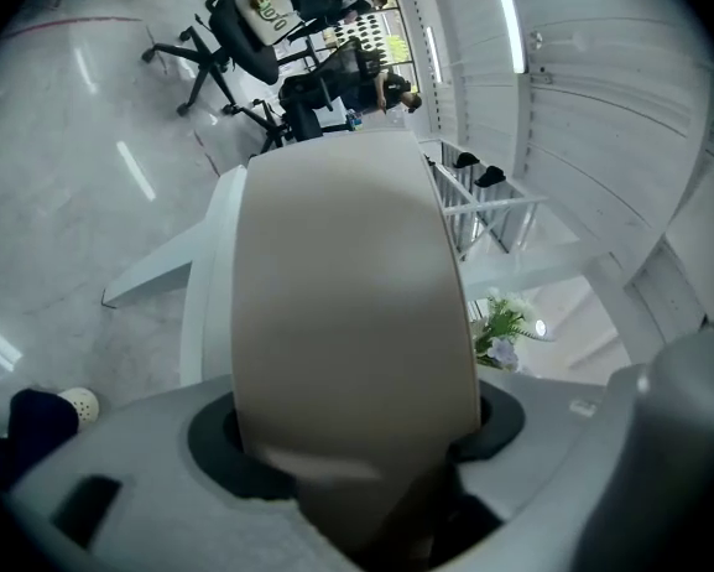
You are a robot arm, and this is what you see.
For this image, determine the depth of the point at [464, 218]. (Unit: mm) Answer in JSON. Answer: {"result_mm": 1247}
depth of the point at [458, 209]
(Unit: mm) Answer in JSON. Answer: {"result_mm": 1026}
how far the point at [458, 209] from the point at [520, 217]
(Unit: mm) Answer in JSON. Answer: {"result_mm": 618}
